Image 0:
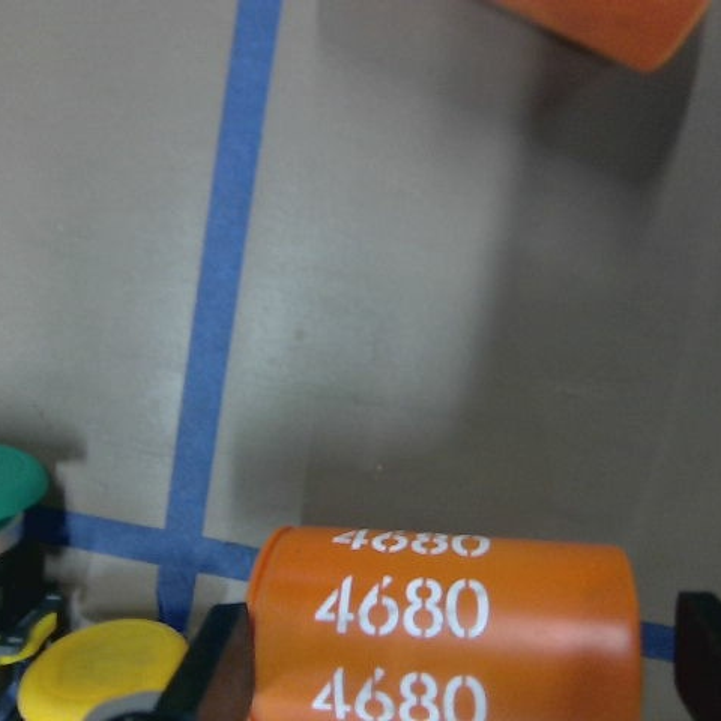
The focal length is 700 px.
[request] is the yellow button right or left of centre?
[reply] left
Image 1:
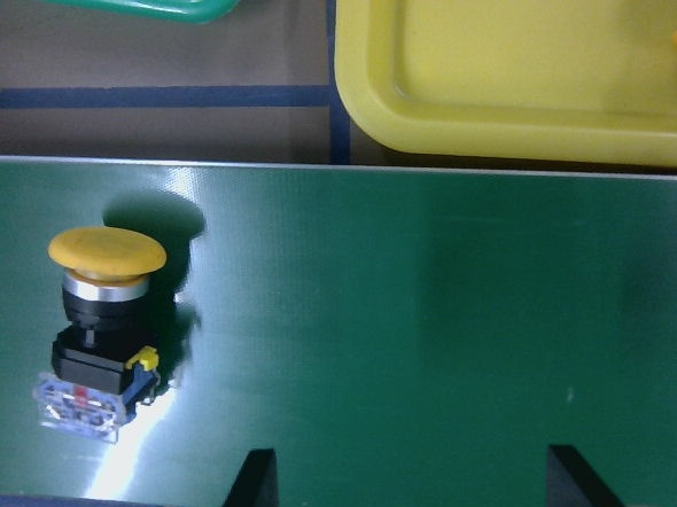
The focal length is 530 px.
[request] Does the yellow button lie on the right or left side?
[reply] left
